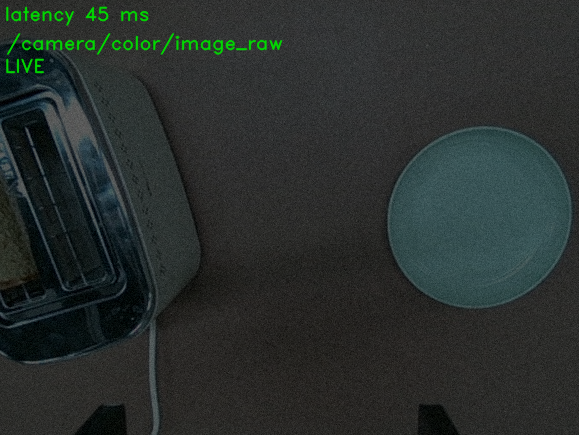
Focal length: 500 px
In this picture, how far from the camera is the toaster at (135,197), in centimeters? 40.0 centimeters
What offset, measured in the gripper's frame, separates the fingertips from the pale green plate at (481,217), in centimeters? 20.7 centimeters right, 3.9 centimeters up, 39.3 centimeters forward
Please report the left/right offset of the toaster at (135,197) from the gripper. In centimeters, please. 12.7 centimeters left
